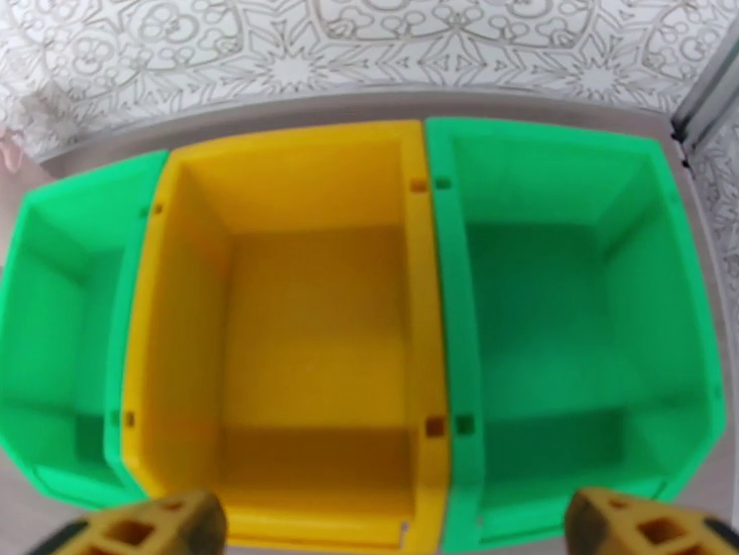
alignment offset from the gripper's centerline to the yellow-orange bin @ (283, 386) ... left 6 centimetres / down 5 centimetres
